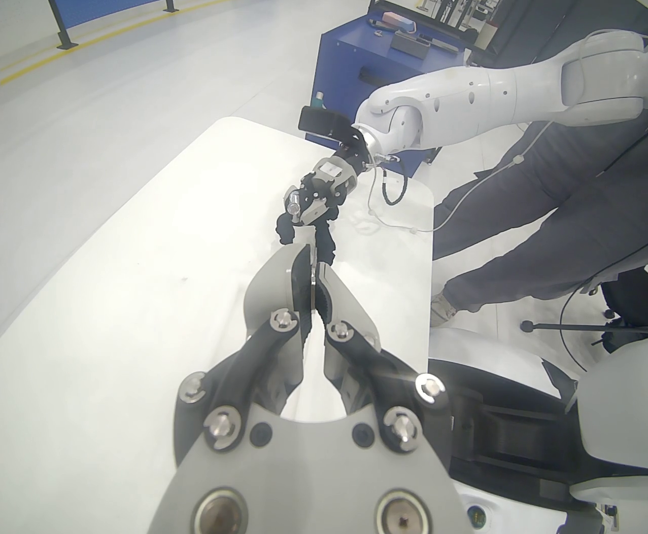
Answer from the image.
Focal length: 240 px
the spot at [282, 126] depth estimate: 1.8 m
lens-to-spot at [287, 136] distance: 0.6 m
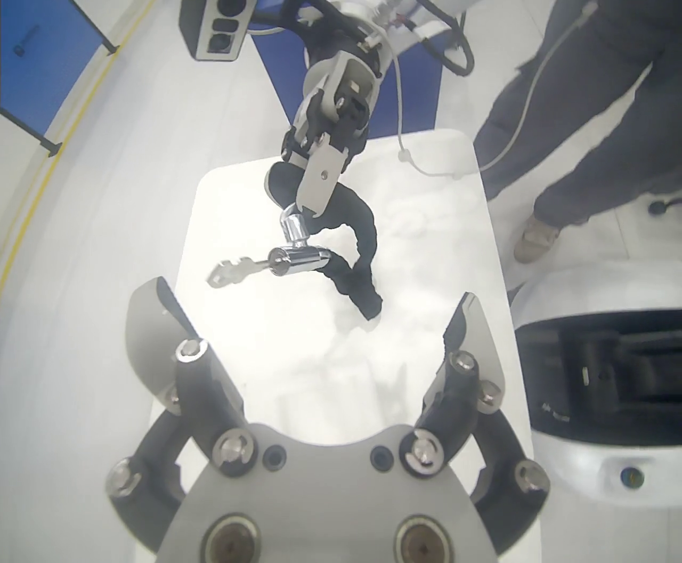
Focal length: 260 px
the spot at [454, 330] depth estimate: 0.1 m
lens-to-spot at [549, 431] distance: 0.6 m
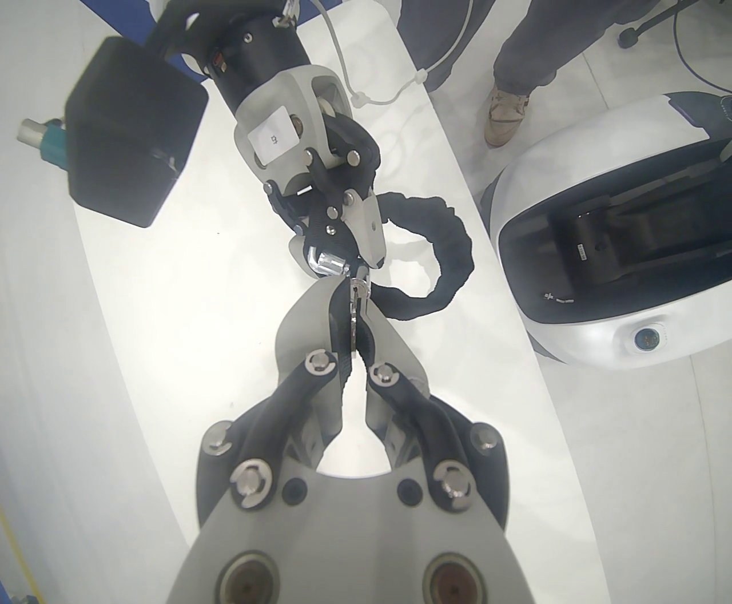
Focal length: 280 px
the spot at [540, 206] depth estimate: 0.6 m
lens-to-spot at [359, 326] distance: 0.1 m
